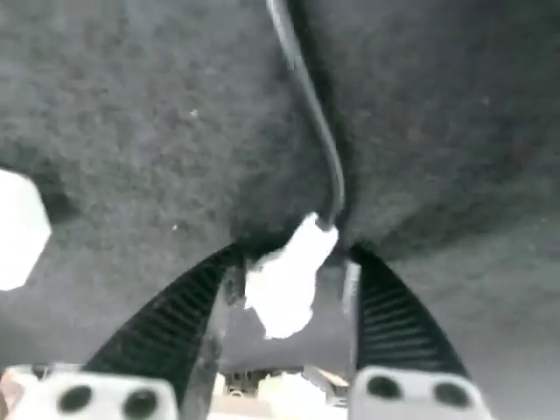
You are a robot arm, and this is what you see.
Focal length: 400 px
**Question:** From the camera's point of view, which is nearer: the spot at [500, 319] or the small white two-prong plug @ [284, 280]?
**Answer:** The small white two-prong plug @ [284, 280].

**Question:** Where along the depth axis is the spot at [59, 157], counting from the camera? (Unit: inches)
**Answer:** Roughly 3.8 inches.

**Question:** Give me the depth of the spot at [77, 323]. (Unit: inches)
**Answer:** Roughly 7.7 inches.

